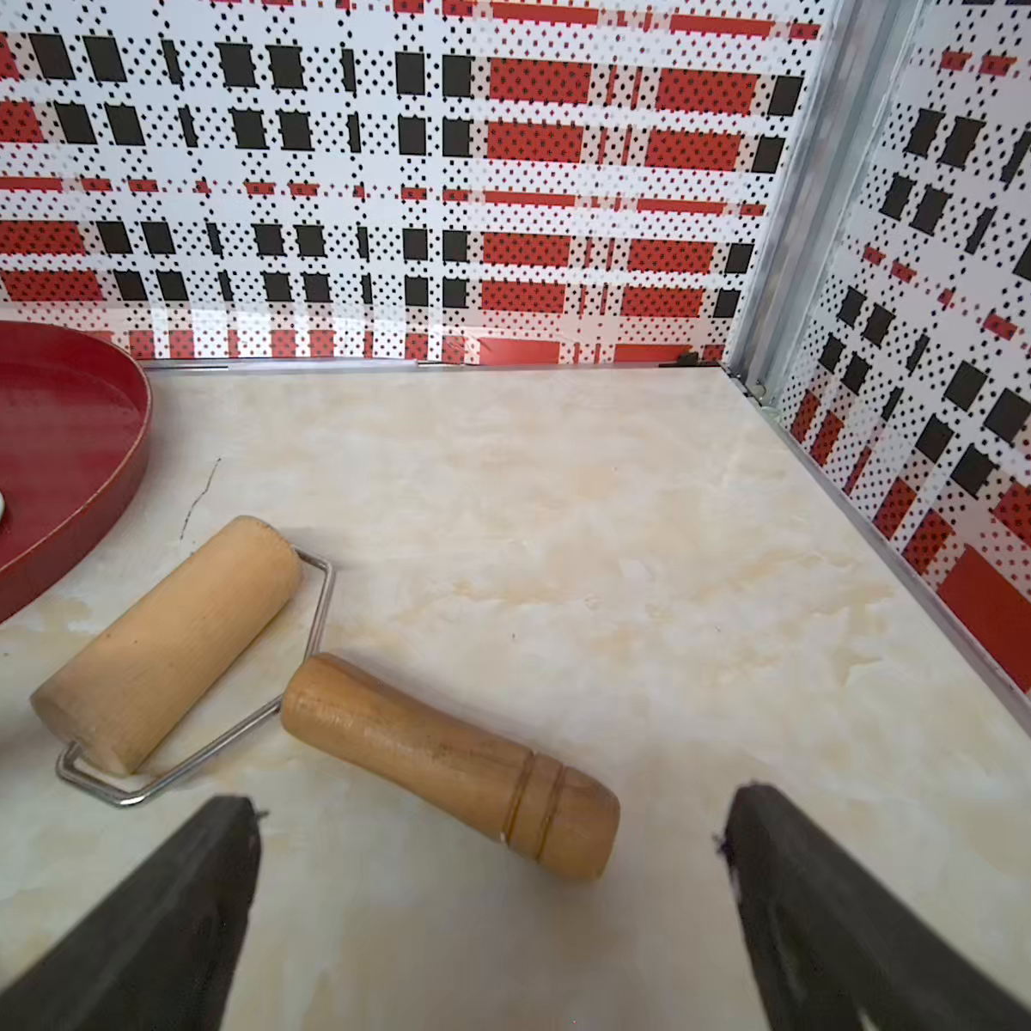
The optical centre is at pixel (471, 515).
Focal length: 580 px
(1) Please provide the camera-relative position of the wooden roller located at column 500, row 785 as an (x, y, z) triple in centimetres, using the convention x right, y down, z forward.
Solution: [0.5, 8.2, 18.1]
